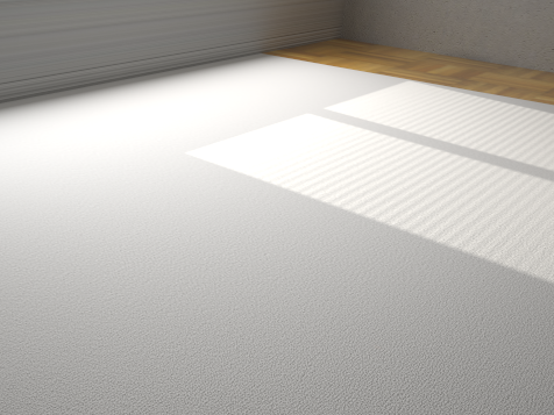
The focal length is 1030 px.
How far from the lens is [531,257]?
11.4ft

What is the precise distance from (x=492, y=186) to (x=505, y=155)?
63 cm

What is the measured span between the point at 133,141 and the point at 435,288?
1.74 meters

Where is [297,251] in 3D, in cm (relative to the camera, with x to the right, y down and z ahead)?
(6, 14, 324)

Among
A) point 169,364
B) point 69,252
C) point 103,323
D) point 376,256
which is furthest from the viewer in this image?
point 376,256

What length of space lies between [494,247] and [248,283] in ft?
3.27

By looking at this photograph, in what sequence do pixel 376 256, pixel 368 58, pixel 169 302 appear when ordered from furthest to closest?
1. pixel 368 58
2. pixel 376 256
3. pixel 169 302

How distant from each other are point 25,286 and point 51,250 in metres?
0.29

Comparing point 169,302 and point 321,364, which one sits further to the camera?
point 169,302

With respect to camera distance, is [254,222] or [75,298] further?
[254,222]

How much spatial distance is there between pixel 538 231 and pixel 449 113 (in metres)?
2.05

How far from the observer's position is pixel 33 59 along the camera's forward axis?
490 centimetres

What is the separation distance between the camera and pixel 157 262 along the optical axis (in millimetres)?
3005

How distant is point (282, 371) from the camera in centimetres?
243

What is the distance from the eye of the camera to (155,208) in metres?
3.49

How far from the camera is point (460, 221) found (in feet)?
12.4

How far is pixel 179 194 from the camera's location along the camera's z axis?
3676mm

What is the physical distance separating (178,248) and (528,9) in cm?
520

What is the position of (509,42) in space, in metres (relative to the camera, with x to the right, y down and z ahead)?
(1.70, -1.22, 7.74)

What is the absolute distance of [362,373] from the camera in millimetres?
2474

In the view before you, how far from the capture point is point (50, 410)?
211 centimetres

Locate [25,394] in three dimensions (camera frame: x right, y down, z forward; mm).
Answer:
(-533, 397, 2156)
